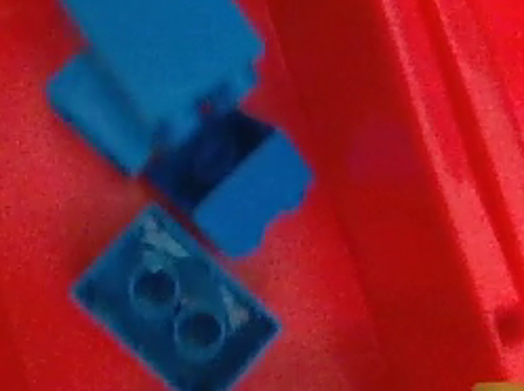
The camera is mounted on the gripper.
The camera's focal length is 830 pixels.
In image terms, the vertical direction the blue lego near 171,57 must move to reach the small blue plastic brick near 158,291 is down.
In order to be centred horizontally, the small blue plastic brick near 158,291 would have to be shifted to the right.
